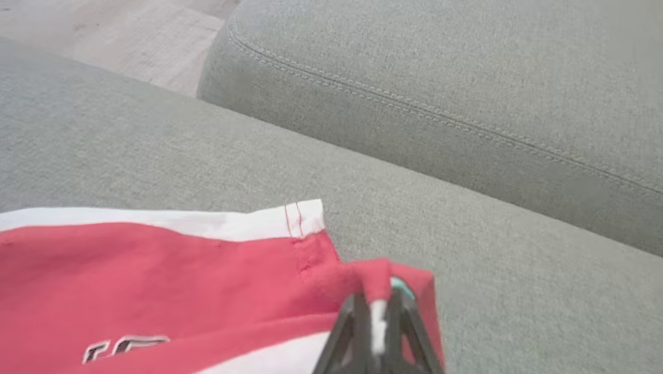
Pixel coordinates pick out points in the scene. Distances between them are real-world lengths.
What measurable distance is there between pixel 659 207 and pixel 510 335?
0.269 metres

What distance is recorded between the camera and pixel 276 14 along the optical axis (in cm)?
46.0

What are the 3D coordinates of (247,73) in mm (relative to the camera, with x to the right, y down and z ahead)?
(-74, -98, 437)

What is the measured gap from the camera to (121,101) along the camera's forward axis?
0.963ft

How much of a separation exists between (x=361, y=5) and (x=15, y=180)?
34.0 centimetres

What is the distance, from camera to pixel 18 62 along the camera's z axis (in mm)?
315

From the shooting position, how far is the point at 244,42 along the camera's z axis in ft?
1.461

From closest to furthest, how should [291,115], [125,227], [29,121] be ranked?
[125,227], [29,121], [291,115]

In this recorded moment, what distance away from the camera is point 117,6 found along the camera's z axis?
118.1 cm

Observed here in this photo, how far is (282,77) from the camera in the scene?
42.6 cm

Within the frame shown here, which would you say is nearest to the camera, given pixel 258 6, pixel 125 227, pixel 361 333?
pixel 361 333

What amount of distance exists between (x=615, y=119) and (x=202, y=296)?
378mm

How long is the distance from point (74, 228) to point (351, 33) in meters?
0.322

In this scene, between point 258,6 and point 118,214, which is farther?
point 258,6

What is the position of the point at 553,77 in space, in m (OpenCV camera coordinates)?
(0.198, -0.097, 0.414)

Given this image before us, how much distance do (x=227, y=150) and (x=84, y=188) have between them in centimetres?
7.5

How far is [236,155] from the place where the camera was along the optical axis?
0.265 meters

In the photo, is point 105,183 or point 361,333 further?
point 105,183

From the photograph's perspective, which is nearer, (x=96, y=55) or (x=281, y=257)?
(x=281, y=257)

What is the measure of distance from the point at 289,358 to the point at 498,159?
326 mm

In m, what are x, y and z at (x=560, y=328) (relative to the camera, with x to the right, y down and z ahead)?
(0.105, 0.064, 0.194)

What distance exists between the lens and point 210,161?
0.839 feet

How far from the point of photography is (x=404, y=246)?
222mm
